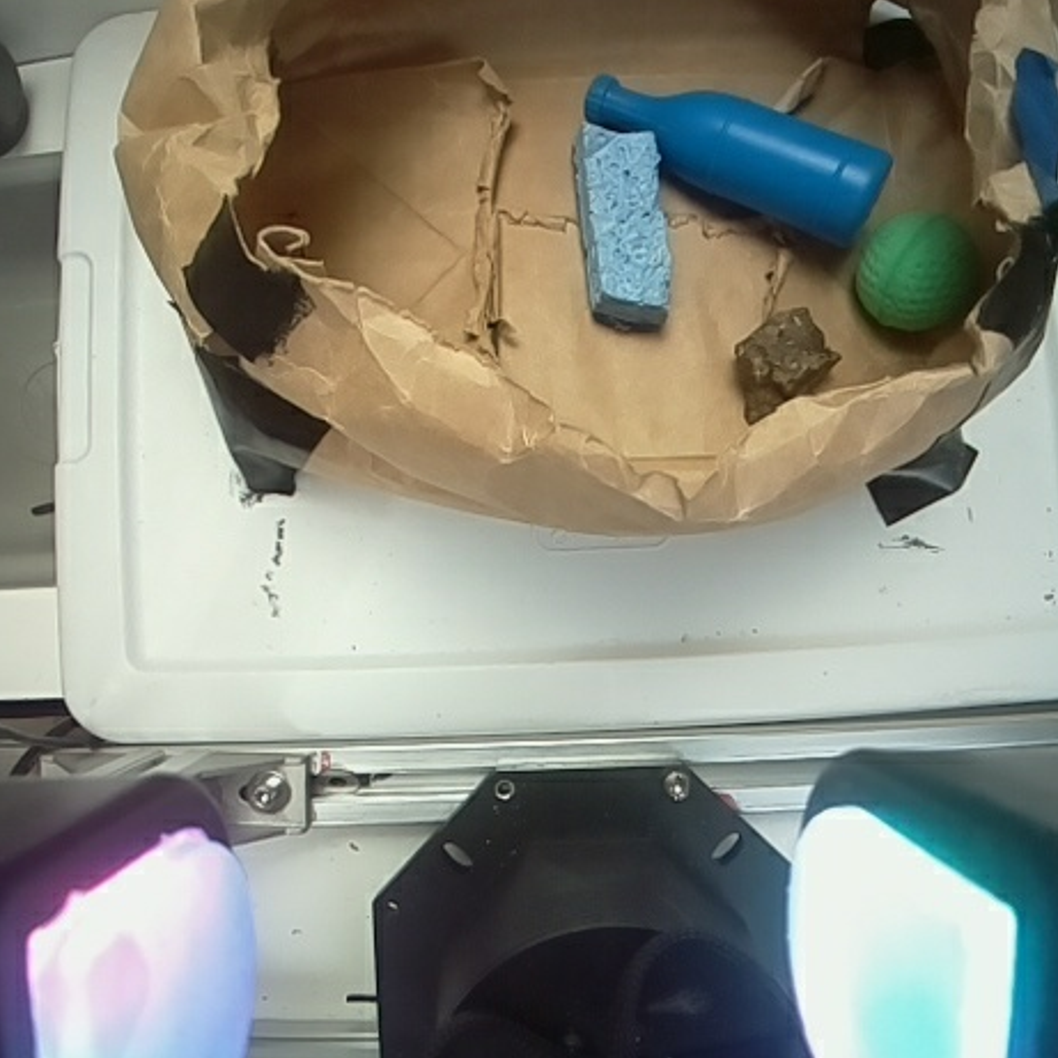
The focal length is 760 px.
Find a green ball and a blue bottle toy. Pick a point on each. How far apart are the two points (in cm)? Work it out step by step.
Green ball: pixel (921, 258), depth ≈ 24.9 cm
Blue bottle toy: pixel (783, 166), depth ≈ 24.7 cm
Difference across the image ≈ 5.6 cm
Depth difference = 24.9 - 24.7 = 0.2 cm
Distance = √(difference across the image² + depth difference²) = √(5.6² + 0.2²) = 5.6 cm
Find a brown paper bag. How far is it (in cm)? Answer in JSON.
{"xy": [343, 164], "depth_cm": 28.4}
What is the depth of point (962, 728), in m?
0.267
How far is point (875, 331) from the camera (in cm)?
27.2
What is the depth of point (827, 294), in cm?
27.4
